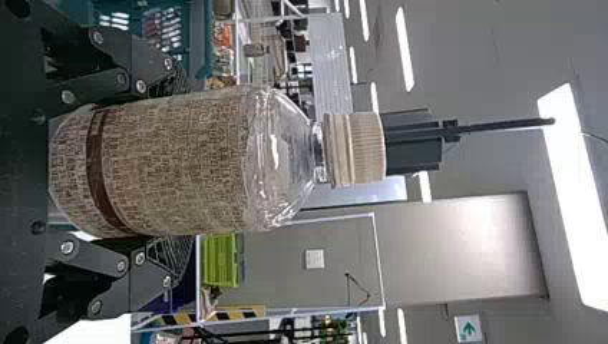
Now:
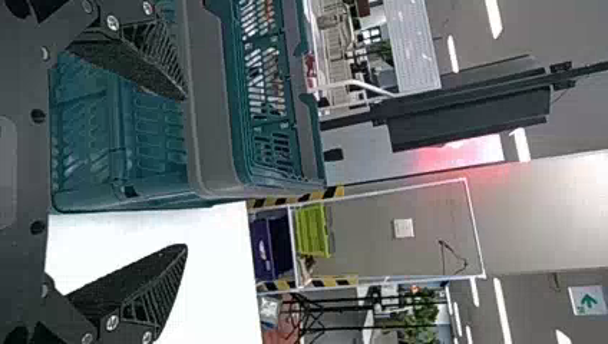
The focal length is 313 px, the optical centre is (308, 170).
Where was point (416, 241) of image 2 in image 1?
[325, 272]
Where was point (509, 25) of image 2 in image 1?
[420, 83]
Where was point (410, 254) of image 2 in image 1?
[319, 285]
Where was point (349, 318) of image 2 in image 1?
out of view
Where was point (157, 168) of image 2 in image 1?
out of view
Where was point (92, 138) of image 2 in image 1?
out of view
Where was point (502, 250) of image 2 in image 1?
[401, 282]
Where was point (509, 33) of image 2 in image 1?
[419, 88]
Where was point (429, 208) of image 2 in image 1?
[339, 240]
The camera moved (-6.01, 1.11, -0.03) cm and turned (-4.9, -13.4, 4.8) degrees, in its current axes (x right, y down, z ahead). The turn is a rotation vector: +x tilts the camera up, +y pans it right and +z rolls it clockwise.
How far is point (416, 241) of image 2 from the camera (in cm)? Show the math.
Match in image 1: (325, 272)
Lens distortion: small
With the camera's turn undone = (325, 272) rotated by (4.9, 13.4, -4.8) degrees = (407, 242)
Shift in x = 407 - 416 = -9 px, too small to triangulate
Depth by eye: about 211.2 cm
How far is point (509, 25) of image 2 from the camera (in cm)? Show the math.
Match in image 1: (420, 83)
Lens distortion: small
With the camera's turn undone = (420, 83) rotated by (4.9, 13.4, -4.8) degrees = (507, 26)
Shift in x = 507 - 509 = -2 px, too small to triangulate
Depth by eye: about 343.6 cm
